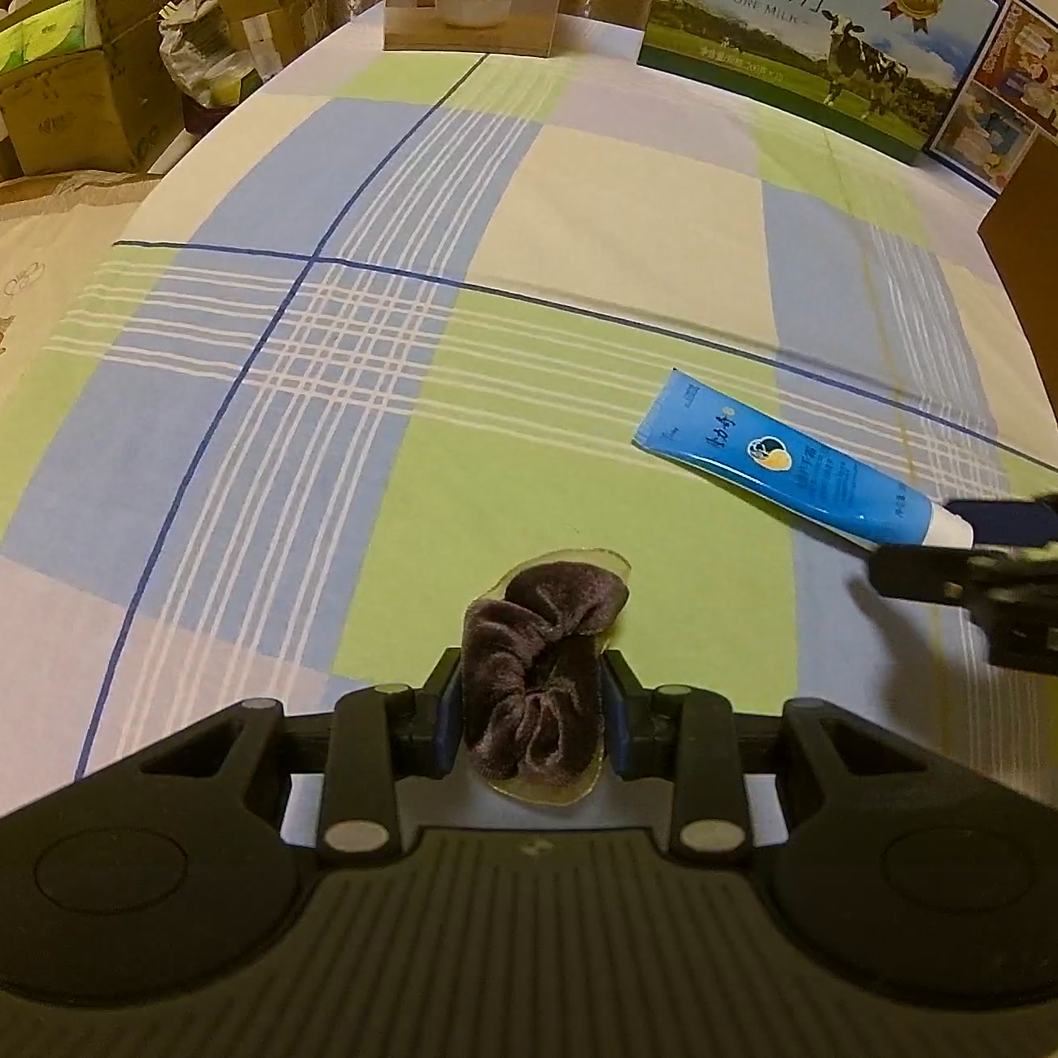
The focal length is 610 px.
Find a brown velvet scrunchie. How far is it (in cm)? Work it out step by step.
Location: (531, 692)
Opposite edges: (511, 778), (555, 561)
Apparent span = sqrt((555 - 511)^2 + (778 - 561)^2) = 221 px
Real span ≈ 5.3 cm
Depth = focal length * real span / apparent span = 610 * 5.3 / 221 = 14.6 cm
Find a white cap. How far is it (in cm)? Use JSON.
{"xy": [947, 531], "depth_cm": 19.4}
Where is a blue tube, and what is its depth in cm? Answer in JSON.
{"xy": [698, 427], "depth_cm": 22.8}
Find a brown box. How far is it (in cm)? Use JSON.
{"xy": [102, 108], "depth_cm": 60.0}
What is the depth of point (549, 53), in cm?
38.4
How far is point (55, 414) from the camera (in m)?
0.19
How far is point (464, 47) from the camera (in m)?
0.37
